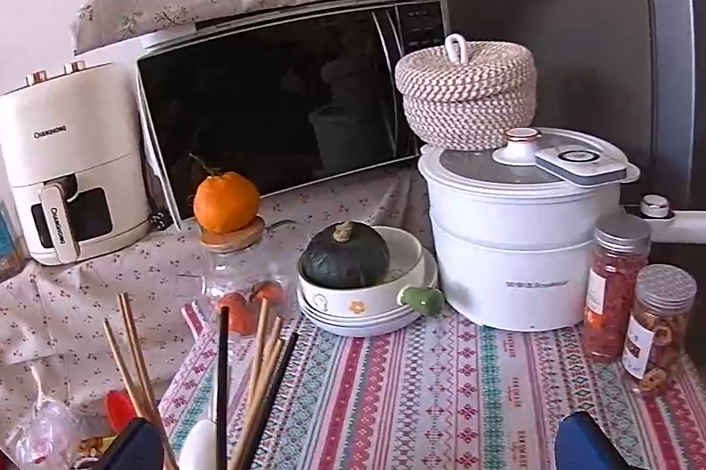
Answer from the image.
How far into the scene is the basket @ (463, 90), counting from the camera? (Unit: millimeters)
About 472 mm from the camera.
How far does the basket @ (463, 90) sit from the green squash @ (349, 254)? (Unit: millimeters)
It comes to 220 mm.
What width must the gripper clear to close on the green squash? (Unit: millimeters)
Somewhere near 101 mm.
